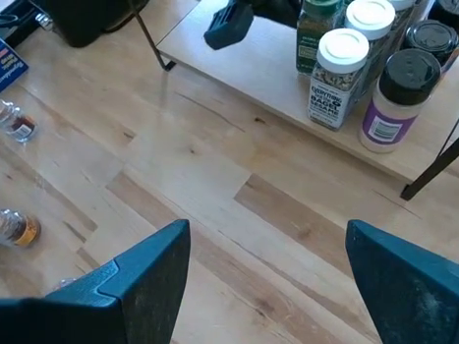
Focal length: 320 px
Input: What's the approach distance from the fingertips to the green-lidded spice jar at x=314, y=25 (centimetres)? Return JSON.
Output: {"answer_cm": 26.9}
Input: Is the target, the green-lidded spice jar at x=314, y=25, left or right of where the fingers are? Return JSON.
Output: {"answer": "right"}
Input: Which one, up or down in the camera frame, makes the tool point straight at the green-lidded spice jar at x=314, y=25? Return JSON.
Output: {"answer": "up"}
